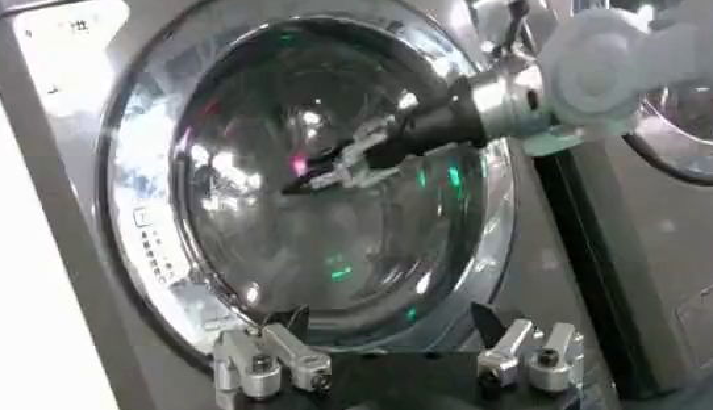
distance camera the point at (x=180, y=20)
approx. 0.550 m
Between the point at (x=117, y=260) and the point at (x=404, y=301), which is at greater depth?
the point at (x=404, y=301)
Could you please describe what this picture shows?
A robot arm with a gripper reaches in front of a front-loading machine with a round, shiny door, while another gripper's jaws are visible at the bottom edge.
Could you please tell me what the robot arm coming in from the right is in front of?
The machine's round door
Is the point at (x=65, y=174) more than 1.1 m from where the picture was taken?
no
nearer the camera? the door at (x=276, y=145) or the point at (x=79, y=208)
the point at (x=79, y=208)
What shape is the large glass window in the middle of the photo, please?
Round
